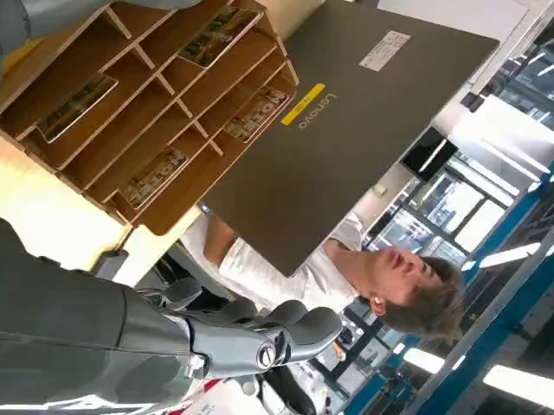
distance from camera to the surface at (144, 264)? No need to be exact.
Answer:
27 inches, roughly.
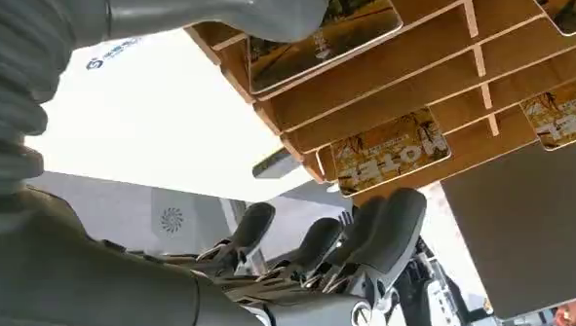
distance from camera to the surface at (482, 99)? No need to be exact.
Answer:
8 inches, roughly.
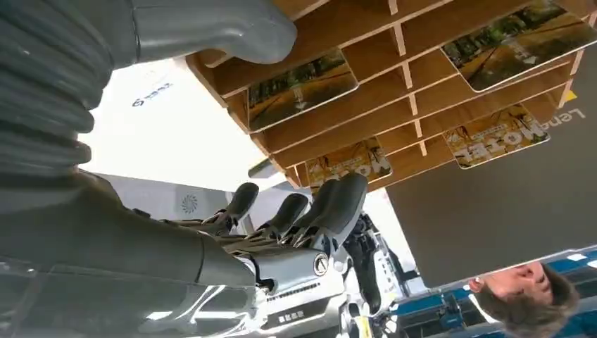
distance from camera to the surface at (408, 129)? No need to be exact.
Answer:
9 inches, roughly.
